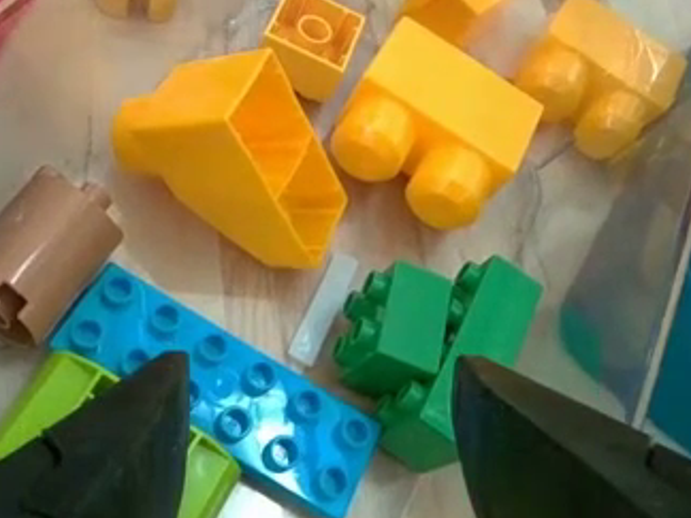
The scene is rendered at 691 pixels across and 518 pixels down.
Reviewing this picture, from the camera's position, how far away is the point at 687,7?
1.350ft

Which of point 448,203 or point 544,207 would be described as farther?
point 544,207

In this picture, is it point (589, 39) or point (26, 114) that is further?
point (589, 39)

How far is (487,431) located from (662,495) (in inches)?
1.18

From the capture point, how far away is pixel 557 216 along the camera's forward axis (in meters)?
0.299

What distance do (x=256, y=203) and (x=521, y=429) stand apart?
136 millimetres

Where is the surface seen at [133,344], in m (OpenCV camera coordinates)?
(-0.061, 0.024, 0.192)

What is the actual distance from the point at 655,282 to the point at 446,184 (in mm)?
71

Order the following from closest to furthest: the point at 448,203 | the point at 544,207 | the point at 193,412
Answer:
the point at 193,412
the point at 448,203
the point at 544,207

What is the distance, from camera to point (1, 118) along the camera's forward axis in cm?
22.2

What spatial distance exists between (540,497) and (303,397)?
0.129m

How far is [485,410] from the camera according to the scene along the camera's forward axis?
0.314ft

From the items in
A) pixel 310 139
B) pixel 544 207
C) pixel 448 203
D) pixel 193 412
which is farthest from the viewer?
pixel 544 207

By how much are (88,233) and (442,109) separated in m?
0.130

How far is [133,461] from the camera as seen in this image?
7.1 cm

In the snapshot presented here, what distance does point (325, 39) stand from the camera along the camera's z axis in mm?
261

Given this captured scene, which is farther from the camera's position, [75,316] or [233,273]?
[233,273]

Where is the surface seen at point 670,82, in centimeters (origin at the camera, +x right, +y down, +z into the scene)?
(13.6, -7.5, 31.0)

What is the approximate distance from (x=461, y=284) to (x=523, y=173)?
97 millimetres

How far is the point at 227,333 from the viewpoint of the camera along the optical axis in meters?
0.203

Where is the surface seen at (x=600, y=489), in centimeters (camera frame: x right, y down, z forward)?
(2.5, 2.3, 7.1)

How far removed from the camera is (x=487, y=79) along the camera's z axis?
0.867 ft

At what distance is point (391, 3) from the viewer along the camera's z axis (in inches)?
12.65
